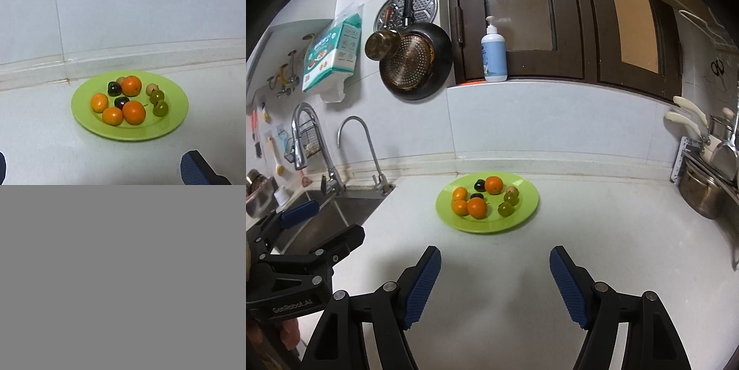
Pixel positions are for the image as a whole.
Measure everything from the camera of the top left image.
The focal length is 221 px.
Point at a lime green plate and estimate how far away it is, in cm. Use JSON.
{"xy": [174, 120], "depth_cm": 35.0}
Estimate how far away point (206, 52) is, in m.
0.54
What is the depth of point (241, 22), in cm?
52.8
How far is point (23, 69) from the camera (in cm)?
50.1
